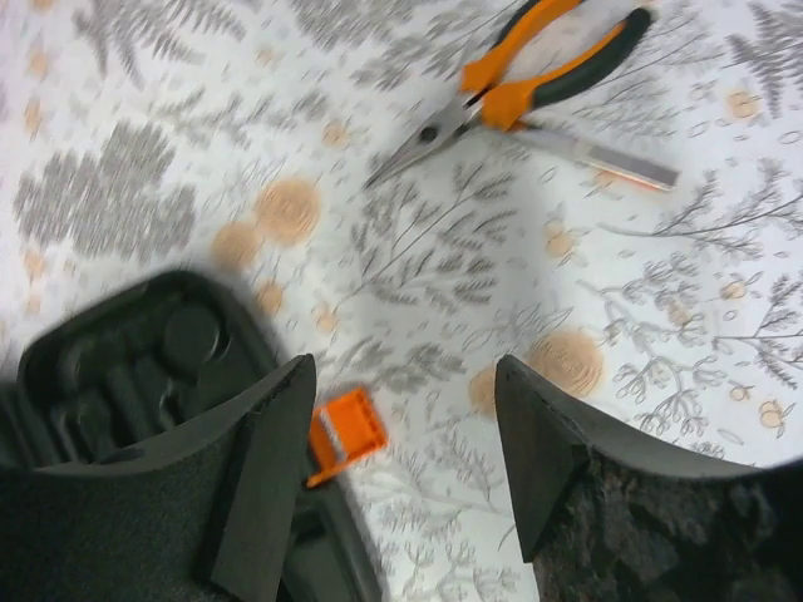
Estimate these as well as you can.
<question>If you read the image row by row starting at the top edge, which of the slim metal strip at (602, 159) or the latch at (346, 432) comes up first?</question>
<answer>the slim metal strip</answer>
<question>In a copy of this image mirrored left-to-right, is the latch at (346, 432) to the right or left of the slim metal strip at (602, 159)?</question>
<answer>right</answer>
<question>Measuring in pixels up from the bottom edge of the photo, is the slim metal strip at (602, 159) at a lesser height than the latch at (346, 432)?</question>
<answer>no</answer>
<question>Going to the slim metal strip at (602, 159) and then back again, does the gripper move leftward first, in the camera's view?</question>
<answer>no</answer>
